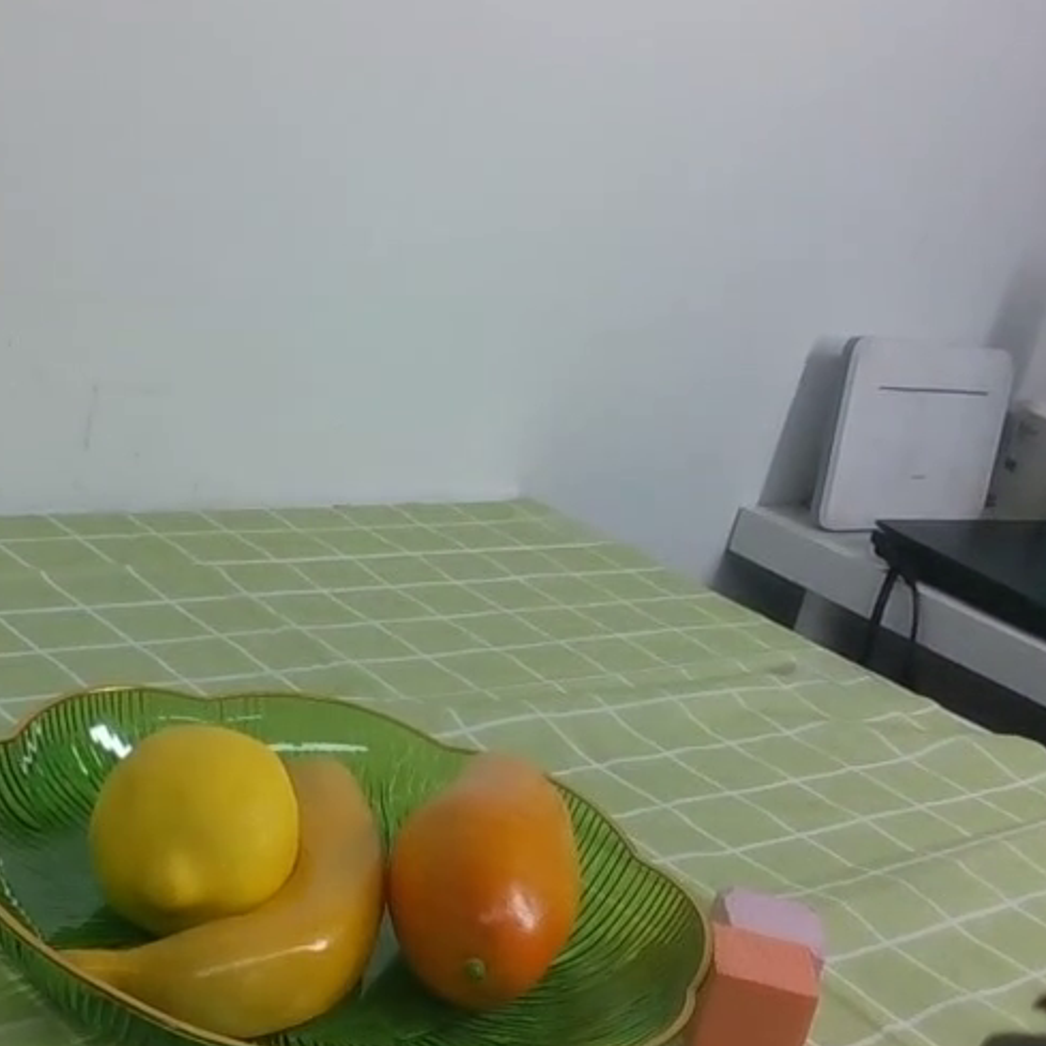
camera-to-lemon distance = 58.8 cm
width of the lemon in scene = 6.5 cm
